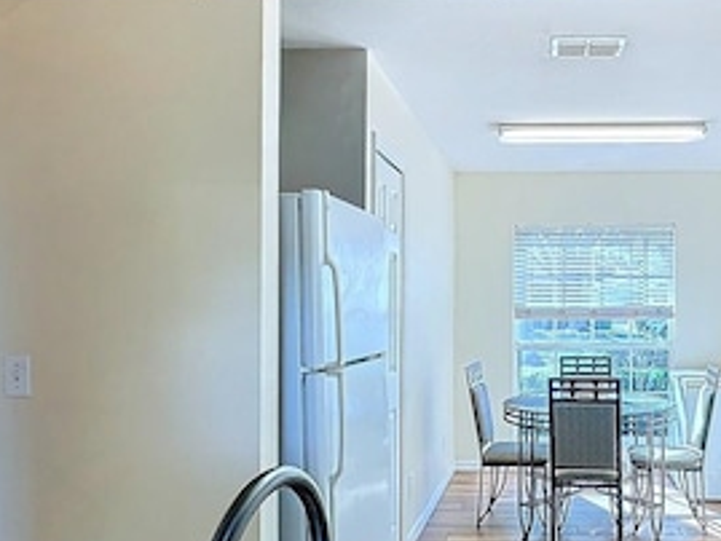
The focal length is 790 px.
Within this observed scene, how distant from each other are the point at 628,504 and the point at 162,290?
3.72 m

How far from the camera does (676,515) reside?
187 inches

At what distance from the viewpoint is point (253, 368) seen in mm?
2378

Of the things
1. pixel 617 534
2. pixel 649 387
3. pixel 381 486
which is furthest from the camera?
pixel 649 387

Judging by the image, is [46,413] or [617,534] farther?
[617,534]

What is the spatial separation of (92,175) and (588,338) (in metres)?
4.57

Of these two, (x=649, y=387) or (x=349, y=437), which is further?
(x=649, y=387)

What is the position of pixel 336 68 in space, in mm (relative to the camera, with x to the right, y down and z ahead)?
(-66, -867, 3561)

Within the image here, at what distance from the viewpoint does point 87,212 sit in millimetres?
2527

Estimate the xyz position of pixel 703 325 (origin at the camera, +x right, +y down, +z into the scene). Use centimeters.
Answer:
(276, 44, 591)

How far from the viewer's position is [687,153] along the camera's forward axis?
5331 mm

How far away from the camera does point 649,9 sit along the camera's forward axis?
8.92 feet

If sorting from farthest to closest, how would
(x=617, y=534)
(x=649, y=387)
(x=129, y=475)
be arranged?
(x=649, y=387) → (x=617, y=534) → (x=129, y=475)

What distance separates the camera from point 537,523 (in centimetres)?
474

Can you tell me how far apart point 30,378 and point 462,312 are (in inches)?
167

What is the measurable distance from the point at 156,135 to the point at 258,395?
809mm

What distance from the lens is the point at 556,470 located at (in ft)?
13.8

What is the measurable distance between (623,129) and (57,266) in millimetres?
3221

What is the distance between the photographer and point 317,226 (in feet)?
8.21

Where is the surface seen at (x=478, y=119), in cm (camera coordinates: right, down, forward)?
(70, -86, 454)

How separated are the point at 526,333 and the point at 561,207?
1064 mm

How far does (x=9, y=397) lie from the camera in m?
2.56

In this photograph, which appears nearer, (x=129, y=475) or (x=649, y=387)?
(x=129, y=475)
